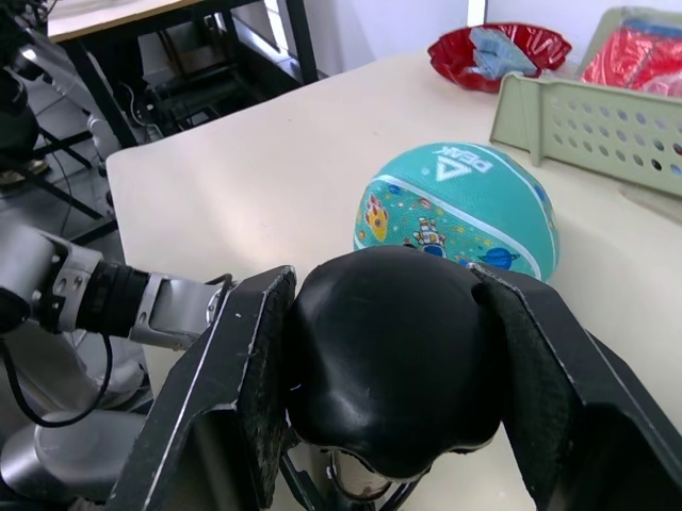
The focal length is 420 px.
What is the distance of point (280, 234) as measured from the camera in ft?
1.76

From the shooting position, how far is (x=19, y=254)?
29.1 cm

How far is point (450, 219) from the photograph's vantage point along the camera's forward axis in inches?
11.66

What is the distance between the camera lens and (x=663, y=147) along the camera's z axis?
1.382ft

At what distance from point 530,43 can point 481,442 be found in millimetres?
791

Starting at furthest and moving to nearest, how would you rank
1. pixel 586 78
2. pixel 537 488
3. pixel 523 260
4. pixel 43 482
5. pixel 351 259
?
1. pixel 586 78
2. pixel 43 482
3. pixel 523 260
4. pixel 351 259
5. pixel 537 488

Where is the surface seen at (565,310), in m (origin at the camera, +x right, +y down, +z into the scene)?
(0.038, 0.010, 0.069)

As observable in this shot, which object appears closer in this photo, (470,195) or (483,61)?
(470,195)

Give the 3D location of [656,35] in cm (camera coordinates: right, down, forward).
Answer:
(40.9, -27.7, 52.9)

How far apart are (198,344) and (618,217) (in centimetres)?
54.2

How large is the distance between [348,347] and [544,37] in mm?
786

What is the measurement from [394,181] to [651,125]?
30.0cm

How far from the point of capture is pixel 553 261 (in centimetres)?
32.3

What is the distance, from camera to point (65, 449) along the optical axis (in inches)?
17.05

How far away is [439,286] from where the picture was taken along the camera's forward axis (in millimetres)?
83

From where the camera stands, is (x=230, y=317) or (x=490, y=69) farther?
(x=490, y=69)

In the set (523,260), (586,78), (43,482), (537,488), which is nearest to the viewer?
(537,488)

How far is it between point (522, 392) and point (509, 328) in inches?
0.44

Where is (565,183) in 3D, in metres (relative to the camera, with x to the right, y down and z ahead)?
(0.286, -0.085, 0.522)

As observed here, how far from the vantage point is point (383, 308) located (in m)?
0.08

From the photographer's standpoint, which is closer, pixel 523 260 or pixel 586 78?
pixel 523 260

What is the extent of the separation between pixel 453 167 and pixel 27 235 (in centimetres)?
31.8

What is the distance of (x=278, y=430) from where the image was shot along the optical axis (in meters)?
0.07
